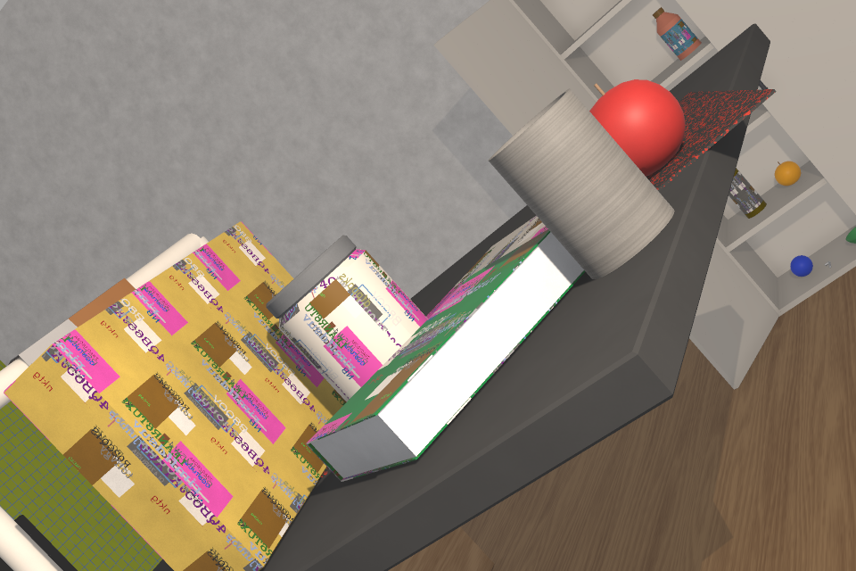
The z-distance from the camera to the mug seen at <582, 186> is 24.1 inches.
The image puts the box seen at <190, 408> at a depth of 27.7 inches.
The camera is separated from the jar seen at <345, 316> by 30.0 inches.
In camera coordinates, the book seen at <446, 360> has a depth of 24.3 inches.
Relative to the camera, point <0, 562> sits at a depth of 85.6 inches.
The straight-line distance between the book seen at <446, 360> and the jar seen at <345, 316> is 6.4 inches.
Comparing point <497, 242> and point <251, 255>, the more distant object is point <497, 242>.
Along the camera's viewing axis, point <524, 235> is 40.6 inches out.
